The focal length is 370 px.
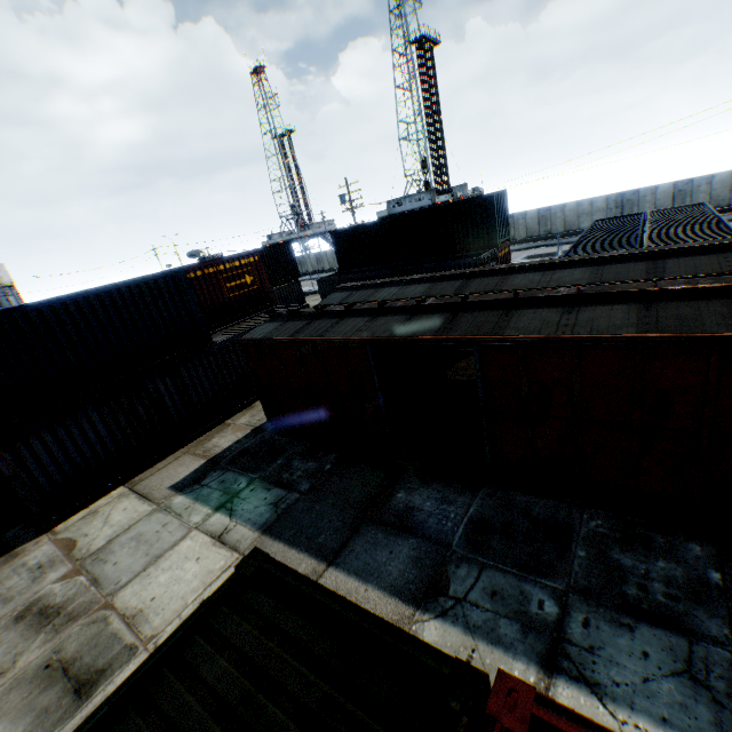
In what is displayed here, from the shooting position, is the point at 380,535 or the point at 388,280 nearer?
the point at 380,535

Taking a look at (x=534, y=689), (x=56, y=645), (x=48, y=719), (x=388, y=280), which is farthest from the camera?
(x=388, y=280)

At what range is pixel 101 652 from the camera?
661 centimetres

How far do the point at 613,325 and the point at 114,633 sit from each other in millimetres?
10555

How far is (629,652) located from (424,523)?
3649 mm

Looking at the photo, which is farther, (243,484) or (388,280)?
(388,280)

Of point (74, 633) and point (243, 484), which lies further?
point (243, 484)

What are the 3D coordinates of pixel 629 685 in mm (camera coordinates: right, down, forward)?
(3312, 4016, 4598)

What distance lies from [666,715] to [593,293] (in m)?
6.09

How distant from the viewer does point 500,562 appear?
21.4 feet

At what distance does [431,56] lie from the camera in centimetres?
4769

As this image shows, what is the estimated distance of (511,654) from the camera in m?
5.18

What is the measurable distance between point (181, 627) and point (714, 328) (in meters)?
7.51

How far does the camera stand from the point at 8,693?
6.29 m

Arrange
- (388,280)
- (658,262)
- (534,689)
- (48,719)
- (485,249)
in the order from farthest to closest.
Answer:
(485,249), (388,280), (658,262), (48,719), (534,689)

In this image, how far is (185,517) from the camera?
9617 millimetres

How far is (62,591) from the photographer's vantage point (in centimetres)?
816

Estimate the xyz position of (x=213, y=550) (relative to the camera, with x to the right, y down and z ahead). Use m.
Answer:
(-3.46, 4.19, 8.30)

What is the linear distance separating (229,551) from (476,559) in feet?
17.4

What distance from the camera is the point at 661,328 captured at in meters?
5.58

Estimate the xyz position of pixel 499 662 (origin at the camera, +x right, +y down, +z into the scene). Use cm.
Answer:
(187, 416, 512)

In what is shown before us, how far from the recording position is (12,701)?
6.14 metres

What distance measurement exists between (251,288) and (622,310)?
52.6 ft
